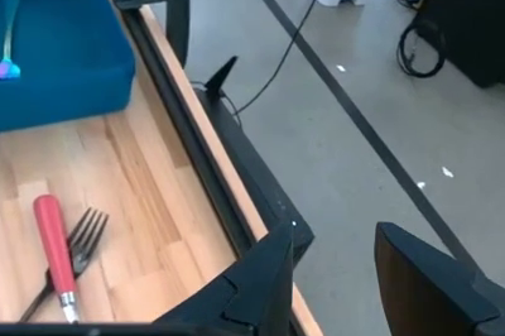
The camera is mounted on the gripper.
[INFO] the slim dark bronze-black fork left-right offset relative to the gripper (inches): 7.8 left
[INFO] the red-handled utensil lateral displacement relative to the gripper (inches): 9.1 left
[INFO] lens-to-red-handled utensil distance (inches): 13.9
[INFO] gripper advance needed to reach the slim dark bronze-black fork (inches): 8.5
